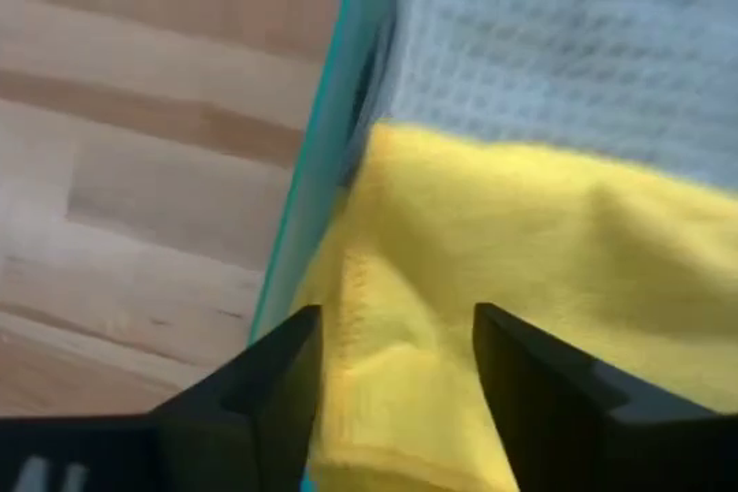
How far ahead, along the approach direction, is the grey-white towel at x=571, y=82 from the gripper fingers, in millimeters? approximately 46 mm
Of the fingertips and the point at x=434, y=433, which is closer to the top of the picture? the fingertips
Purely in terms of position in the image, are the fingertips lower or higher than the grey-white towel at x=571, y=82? lower
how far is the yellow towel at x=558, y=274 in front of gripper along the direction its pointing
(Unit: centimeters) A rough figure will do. approximately 2 cm
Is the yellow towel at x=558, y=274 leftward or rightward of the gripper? right
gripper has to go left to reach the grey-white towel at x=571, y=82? no
